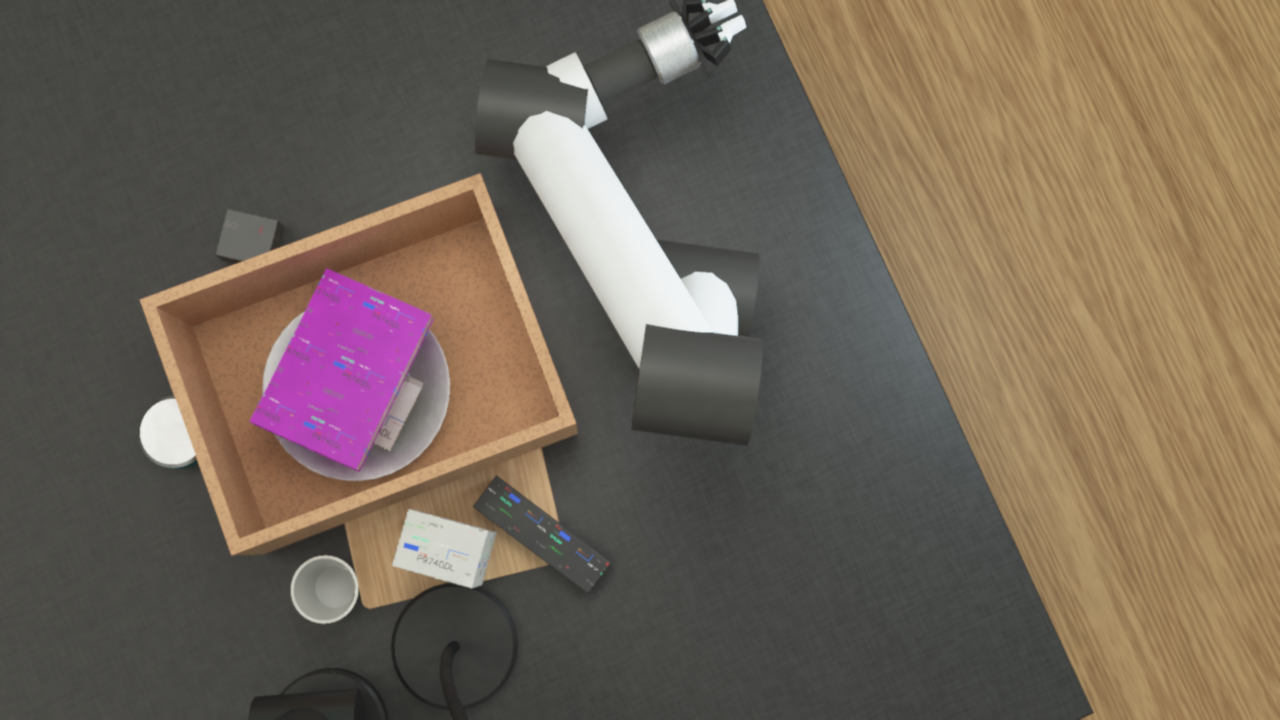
range to the cup at (324, 589) (meters) = 1.96
the surface at (427, 331) depth from viewpoint (meters) = 1.91
more remote of the surface at (696, 673) and the surface at (641, 373) = surface at (696, 673)
range to the book at (342, 370) (meters) = 1.87
the box at (542, 534) ↔ the book at (342, 370) distance (meters) = 0.30
